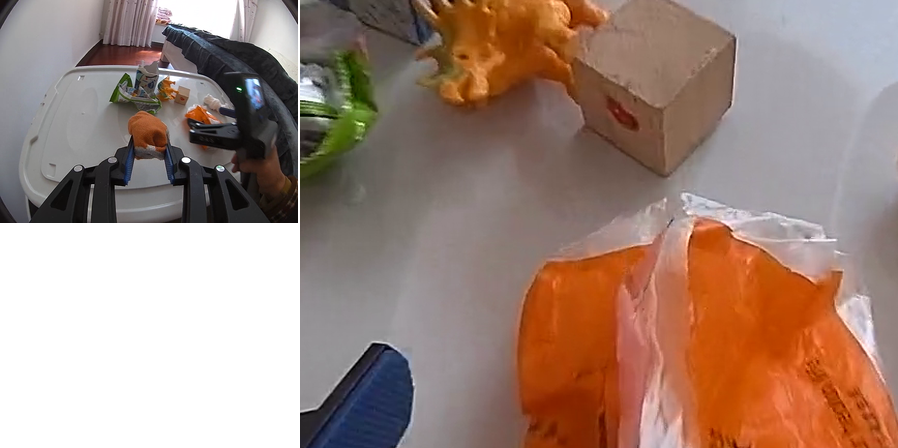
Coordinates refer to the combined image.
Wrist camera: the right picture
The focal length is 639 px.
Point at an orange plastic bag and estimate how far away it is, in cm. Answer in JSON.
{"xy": [766, 433], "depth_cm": 11.1}
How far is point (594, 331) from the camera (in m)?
0.126
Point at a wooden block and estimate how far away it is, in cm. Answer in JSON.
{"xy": [656, 78], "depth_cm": 17.0}
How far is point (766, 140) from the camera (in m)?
0.204
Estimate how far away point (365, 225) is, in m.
0.166
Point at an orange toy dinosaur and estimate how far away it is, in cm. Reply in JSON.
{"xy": [528, 21], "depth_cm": 17.8}
